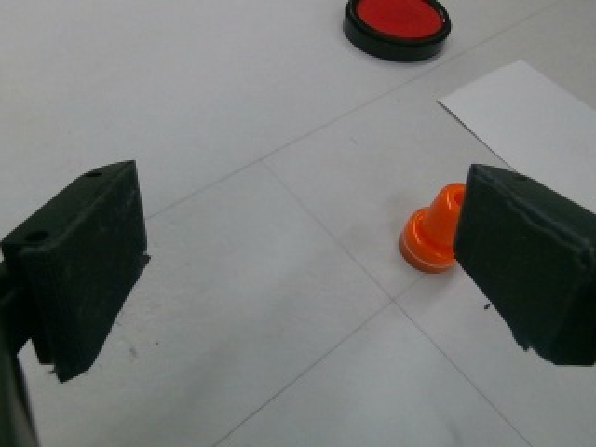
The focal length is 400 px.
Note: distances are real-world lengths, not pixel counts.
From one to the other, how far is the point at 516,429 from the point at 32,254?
155mm

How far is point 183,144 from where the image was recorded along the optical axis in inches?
7.66

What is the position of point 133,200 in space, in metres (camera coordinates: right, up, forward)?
(-0.039, 0.006, 0.093)

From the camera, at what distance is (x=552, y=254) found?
74 mm

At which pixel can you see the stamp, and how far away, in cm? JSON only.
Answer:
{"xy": [436, 235], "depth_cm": 16.0}

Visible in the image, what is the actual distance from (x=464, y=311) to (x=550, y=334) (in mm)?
90

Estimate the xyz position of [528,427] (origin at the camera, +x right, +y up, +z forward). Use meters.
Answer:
(0.078, -0.069, 0.141)

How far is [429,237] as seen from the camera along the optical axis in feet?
0.54

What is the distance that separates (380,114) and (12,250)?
19.5 cm

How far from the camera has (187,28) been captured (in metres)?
0.25

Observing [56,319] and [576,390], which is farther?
[576,390]

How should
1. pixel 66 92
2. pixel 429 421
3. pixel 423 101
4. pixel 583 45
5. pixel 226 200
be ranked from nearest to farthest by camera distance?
pixel 429 421 → pixel 226 200 → pixel 66 92 → pixel 423 101 → pixel 583 45

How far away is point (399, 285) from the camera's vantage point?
16.6cm

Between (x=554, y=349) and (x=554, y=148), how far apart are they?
183mm

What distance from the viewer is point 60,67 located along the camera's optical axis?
0.707ft

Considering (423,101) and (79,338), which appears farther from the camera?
(423,101)

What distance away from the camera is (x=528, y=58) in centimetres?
26.9

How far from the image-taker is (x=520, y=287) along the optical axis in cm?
8.2
